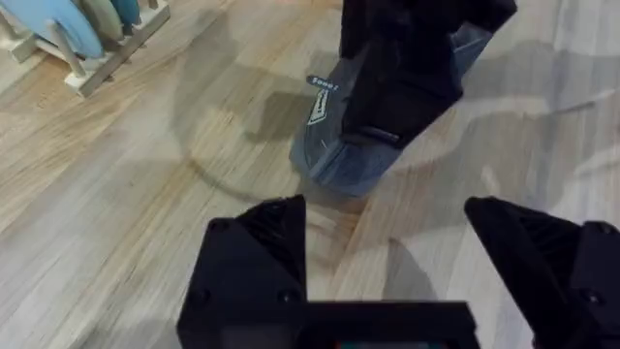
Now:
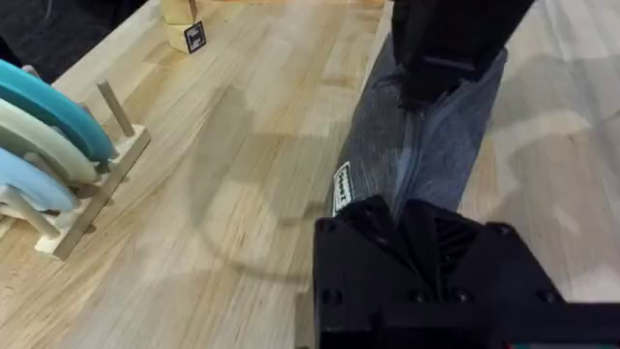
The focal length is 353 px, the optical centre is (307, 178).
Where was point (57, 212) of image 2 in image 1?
[83, 58]
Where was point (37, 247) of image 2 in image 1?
[66, 80]
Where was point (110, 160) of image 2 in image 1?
[134, 25]
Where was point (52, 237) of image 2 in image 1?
[80, 75]
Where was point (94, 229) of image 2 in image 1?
[112, 79]
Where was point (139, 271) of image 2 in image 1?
[145, 122]
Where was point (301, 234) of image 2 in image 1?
[279, 128]
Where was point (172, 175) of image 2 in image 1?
[184, 53]
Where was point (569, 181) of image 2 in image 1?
[505, 146]
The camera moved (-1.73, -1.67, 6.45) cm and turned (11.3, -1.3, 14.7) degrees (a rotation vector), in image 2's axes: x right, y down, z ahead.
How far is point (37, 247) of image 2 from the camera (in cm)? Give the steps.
Same point in image 1: (66, 80)
Lens distortion: small
Corrected for the turn = (66, 80) rotated by (-11.3, 1.3, -14.7) degrees = (74, 213)
Disparity in x = 74 - 37 = 37 px
Pixels from centre = 74 - 307 = -233 px
Depth = (focal length * move right - pixels from centre * move ahead) / disparity = (353 * (-1.73) - (-233) * 6.45) / 37 = (-610.69 - (-1502.85)) / 37 = 892.16 / 37 = 24.1 cm
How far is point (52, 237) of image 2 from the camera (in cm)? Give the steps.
Same point in image 1: (80, 75)
Lens distortion: small
Corrected for the turn = (80, 75) rotated by (-11.3, 1.3, -14.7) degrees = (86, 205)
Disparity in x = 86 - 52 = 34 px
Pixels from centre = 86 - 307 = -221 px
Depth = (focal length * move right - pixels from centre * move ahead) / disparity = (353 * (-1.73) - (-221) * 6.45) / 34 = (-610.69 - (-1425.45)) / 34 = 814.76 / 34 = 24.0 cm
